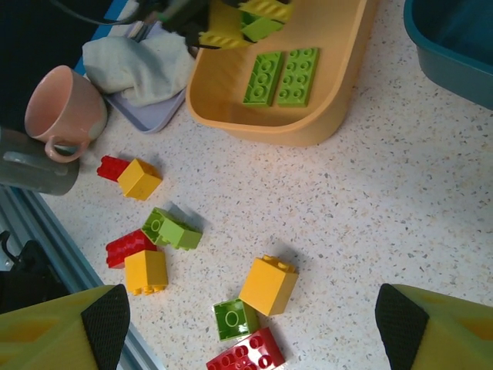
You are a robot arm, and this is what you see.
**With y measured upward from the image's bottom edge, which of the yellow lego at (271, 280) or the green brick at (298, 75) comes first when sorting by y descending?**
The green brick

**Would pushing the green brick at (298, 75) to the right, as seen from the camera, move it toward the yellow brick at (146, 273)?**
No

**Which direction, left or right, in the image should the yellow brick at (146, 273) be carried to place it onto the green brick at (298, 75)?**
Right

